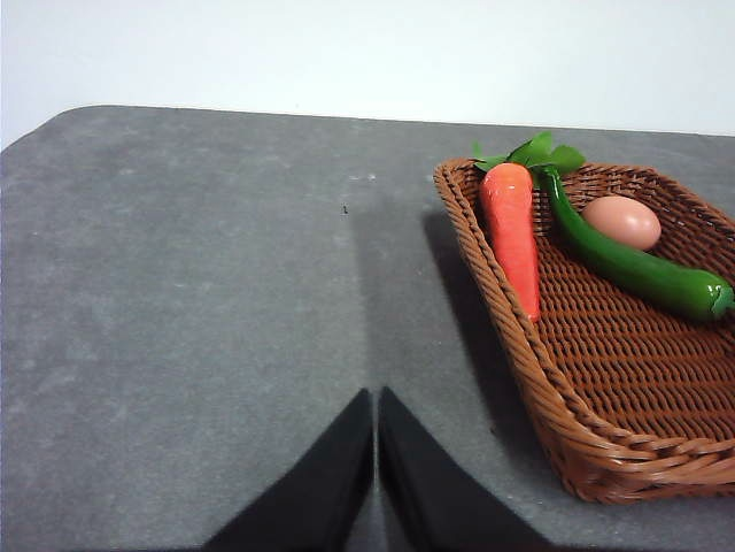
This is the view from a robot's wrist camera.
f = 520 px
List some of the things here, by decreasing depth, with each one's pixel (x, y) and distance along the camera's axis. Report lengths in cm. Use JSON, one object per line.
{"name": "brown egg", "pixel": [625, 220], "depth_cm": 39.1}
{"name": "red carrot", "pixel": [507, 189], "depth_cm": 37.8}
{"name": "green cucumber", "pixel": [691, 293], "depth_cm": 32.4}
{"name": "brown wicker basket", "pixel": [627, 399], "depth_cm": 27.9}

